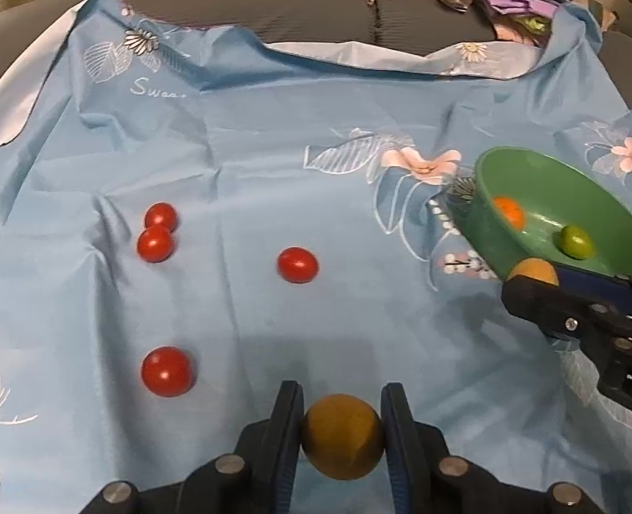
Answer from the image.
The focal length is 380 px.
Which is nearest the camera out of point (186,20) and point (78,335)?
(a) point (78,335)
(b) point (186,20)
Answer:
(a)
What is the depth value of point (514,313)?
(a) 14.3 cm
(b) 9.5 cm
Answer:
(a)
From where this photo was taken, how far away is point (627,119)?
(a) 55.9 cm
(b) 99.8 cm
Answer:
(a)
What is the distance between the camera and point (109,18)?
(a) 40.8 cm
(b) 84.8 cm
Answer:
(a)
Point (327,92) is how far from the camera?
(a) 34.0 cm
(b) 84.2 cm
(c) 53.5 cm
(d) 132.5 cm
Answer:
(c)
Estimate depth: point (466,40).
(a) 11.2 cm
(b) 19.8 cm
(c) 35.0 cm
(d) 61.8 cm
Answer:
(d)
